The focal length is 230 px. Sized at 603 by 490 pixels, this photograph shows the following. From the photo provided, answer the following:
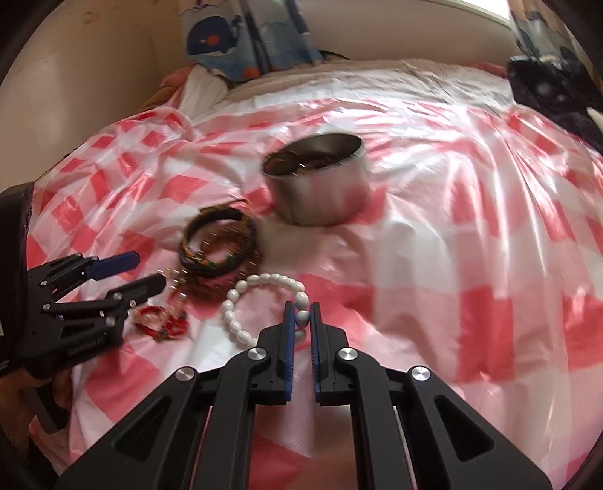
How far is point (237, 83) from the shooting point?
28.51 inches

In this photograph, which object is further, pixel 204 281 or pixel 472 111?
pixel 472 111

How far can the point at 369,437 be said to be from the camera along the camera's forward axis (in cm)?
4.4

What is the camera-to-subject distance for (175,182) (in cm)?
26.1

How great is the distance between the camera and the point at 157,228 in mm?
211

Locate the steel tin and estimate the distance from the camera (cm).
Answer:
[316, 180], 16.6 cm

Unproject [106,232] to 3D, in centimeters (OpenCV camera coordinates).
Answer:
(-24.8, -2.7, 21.5)

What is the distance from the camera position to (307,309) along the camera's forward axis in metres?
0.141

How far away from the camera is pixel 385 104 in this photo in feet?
1.161

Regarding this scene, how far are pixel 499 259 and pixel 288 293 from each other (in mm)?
149

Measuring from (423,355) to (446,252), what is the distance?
2.78 inches

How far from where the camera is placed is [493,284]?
0.107 meters

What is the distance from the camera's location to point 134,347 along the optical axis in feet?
0.425

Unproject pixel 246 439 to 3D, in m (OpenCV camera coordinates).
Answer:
(-0.015, 0.050, 0.047)

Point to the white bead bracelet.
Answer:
(260, 298)

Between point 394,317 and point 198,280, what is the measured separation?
0.151 metres

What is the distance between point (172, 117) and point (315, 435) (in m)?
0.714

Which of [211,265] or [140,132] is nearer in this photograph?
[211,265]

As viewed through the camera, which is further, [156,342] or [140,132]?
[140,132]
